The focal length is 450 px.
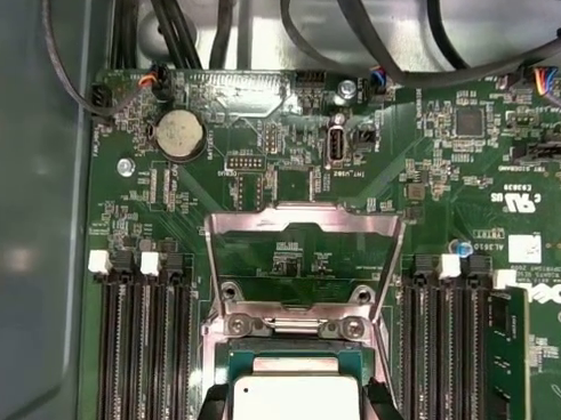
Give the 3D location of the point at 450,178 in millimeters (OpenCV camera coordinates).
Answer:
(71, -13, 194)

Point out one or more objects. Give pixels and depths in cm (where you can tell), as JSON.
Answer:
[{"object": "cpu cover", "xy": [305, 221]}, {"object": "green motherboard", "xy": [445, 215], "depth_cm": 19.2}, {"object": "round coin battery", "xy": [178, 135], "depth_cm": 18.8}]

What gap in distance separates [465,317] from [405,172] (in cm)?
6.4

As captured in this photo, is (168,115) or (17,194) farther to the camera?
(168,115)

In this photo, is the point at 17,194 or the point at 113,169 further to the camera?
the point at 113,169

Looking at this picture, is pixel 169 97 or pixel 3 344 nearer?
pixel 3 344

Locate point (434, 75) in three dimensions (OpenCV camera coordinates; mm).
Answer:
(63, -55, 188)

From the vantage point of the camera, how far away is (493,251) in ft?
0.627

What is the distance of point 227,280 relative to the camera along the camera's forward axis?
0.608ft

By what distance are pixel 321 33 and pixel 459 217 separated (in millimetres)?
105

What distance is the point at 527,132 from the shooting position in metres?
0.195

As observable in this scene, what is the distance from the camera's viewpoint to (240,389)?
0.481ft

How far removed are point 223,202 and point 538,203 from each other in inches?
5.20

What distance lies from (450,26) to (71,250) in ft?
0.645

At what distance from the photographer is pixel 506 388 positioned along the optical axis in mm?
167

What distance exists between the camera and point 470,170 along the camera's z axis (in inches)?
7.63

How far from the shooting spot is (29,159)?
0.151 meters

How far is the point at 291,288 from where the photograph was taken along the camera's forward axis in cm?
18.9
